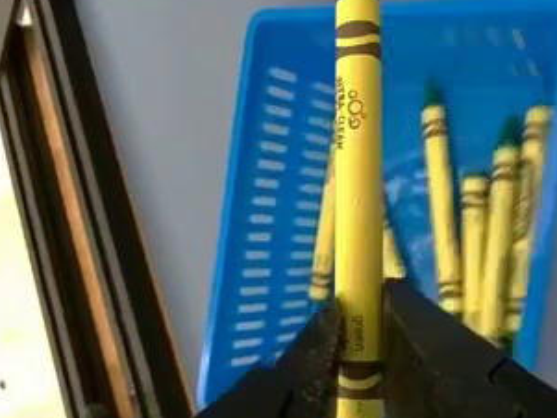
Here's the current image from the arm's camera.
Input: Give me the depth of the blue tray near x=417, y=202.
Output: Approx. 24.0 centimeters.
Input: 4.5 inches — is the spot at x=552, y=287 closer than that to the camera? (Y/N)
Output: N.
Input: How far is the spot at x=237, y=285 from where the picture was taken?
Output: Approx. 23.1 centimeters.
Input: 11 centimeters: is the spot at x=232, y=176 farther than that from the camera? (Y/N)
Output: Y.
